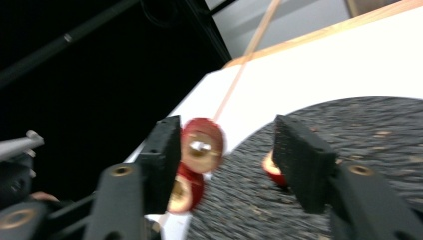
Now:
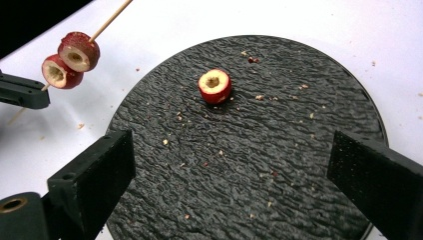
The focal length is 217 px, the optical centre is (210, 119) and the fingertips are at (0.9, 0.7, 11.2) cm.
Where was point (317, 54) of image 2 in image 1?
[375, 100]
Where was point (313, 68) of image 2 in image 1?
[381, 113]
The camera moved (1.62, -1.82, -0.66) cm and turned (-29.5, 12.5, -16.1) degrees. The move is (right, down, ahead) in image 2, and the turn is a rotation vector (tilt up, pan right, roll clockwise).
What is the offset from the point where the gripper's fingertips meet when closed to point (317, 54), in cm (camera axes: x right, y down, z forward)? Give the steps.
In image 1: (375, 100)
Lens distortion: small
With the camera's turn undone = (375, 100) rotated by (29.5, -12.5, 16.1) degrees = (340, 28)
Shift in y = 28 - 54 = -26 px
Pixels from centre = 28 - 119 = -91 px
Depth = (focal length · move down - pixels from centre · move ahead) / shift = (217 · (-1.82) - (-91) · (-0.66)) / (-26) = (-394.94 - 60.06) / (-26) = -455 / (-26) = 17.5 cm
Right of the camera = (x - centre x) · depth / focal length = (317 - 210) · 17.5 / 217 = 8.6 cm
Down from the camera = (y - centre y) · depth / focal length = (54 - 119) · 17.5 / 217 = -5.2 cm
From the fingertips = (right, down, depth) - fingertips = (8.6, -5.2, 17.5) - (0.9, 0.7, 11.2) = (7.7, -5.9, 6.3) cm
Is that point where the fingertips would close? no
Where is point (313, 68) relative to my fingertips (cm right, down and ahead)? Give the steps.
In image 1: (381, 113)
Lens distortion: small
With the camera's turn undone = (381, 113) rotated by (29.5, -12.5, 16.1) degrees = (337, 43)
Shift in y = 43 - 68 = -25 px
Pixels from centre = 43 - 119 = -76 px
Depth = (focal length · move down - pixels from centre · move ahead) / shift = (217 · (-1.82) - (-76) · (-0.66)) / (-25) = (-394.94 - 50.16) / (-25) = -445.1 / (-25) = 17.8 cm
Right of the camera = (x - centre x) · depth / focal length = (313 - 210) · 17.8 / 217 = 8.4 cm
Down from the camera = (y - centre y) · depth / focal length = (68 - 119) · 17.8 / 217 = -4.2 cm
From the fingertips = (right, down, depth) - fingertips = (8.4, -4.2, 17.8) - (0.9, 0.7, 11.2) = (7.5, -4.9, 6.6) cm
Is that point where the fingertips would close? no
